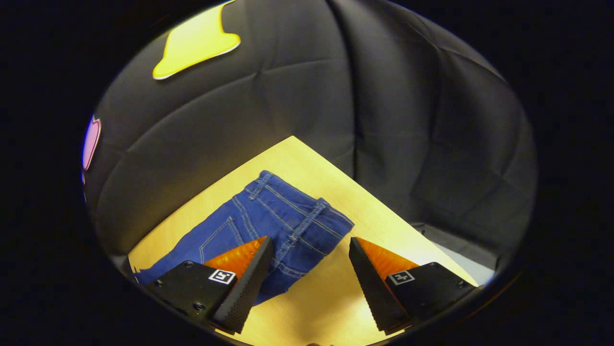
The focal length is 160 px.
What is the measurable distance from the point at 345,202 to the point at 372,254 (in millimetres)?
141

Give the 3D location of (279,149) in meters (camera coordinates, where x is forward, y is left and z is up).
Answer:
(0.363, 0.068, 0.075)

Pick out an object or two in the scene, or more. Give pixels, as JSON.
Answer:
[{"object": "back pocket", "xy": [218, 238]}, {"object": "jeans", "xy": [268, 216]}]

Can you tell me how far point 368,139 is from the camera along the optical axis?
48.2cm

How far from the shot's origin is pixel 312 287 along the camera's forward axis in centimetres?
15.4

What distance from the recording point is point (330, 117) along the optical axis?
0.413 meters

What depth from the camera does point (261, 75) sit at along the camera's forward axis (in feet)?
0.751

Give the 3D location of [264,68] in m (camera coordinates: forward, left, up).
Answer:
(0.221, 0.086, 0.242)

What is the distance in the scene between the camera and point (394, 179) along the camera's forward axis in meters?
0.529

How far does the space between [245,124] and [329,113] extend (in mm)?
240

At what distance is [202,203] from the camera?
30.1 cm

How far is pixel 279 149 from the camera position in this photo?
0.365 metres

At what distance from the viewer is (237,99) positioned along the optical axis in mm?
238

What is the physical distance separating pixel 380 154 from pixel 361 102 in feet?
0.686

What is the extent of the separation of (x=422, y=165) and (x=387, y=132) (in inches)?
7.37

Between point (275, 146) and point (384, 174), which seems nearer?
point (275, 146)

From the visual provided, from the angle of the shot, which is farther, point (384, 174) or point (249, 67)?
point (384, 174)

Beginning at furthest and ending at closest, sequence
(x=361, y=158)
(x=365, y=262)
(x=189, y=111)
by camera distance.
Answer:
(x=361, y=158), (x=189, y=111), (x=365, y=262)
